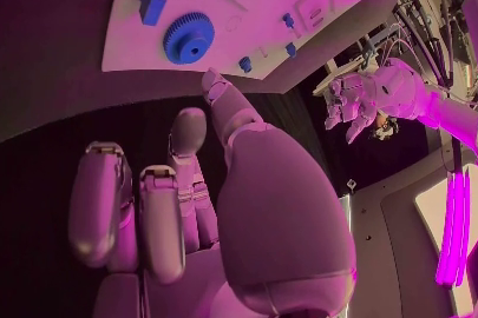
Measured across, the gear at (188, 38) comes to 57 mm.
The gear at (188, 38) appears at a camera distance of 144 mm.
